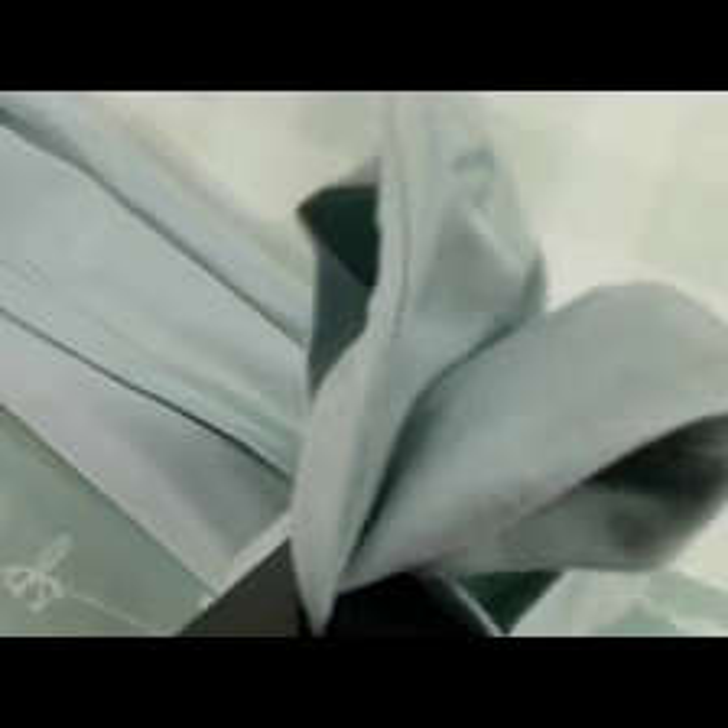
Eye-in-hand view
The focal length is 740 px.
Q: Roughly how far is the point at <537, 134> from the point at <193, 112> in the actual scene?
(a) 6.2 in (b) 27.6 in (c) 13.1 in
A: (a)
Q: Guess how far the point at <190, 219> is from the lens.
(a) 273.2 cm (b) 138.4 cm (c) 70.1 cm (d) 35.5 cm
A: (d)
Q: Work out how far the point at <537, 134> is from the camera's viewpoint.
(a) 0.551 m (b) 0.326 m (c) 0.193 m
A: (b)
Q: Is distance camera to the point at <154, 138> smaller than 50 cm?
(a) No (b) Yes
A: (b)
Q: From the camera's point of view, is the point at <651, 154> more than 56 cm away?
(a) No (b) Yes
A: (a)
